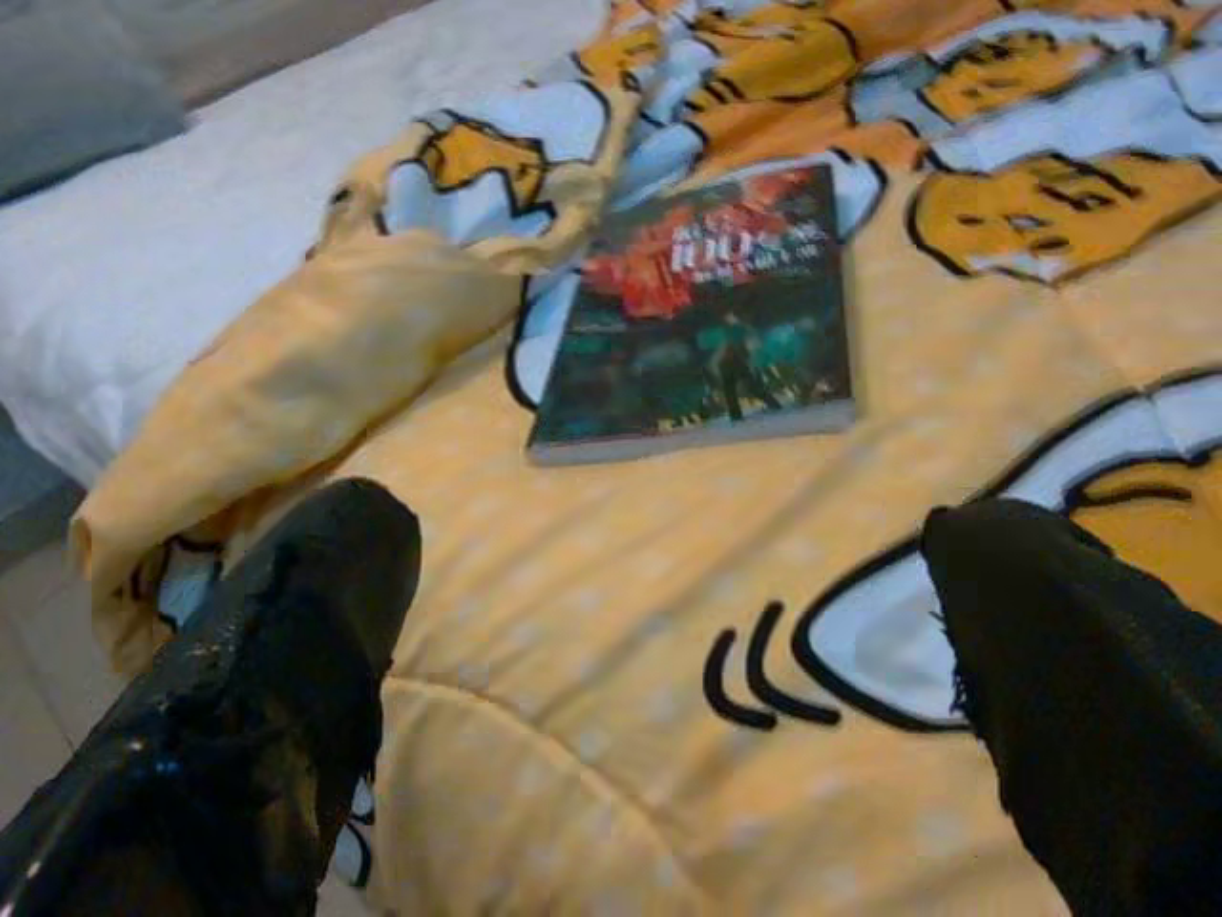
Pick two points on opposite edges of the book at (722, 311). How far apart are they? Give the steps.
Actual span: about 13.7 cm
Edges: (565, 329), (842, 298)
Span in pixels = sqrt((842 - 565)^2 + (329 - 298)^2) = 279 px
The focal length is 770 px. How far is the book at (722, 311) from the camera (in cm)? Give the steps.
Distance from the camera = focal length * actual span / span in pixels = 770 * 13.7 / 279 = 37.8 cm
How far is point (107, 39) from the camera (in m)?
1.071
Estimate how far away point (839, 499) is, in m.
0.266
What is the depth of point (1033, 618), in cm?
7.9
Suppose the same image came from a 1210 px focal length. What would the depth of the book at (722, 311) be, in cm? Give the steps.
Distance from the camera = focal length * actual span / span in pixels = 1210 * 13.7 / 279 = 59.4 cm
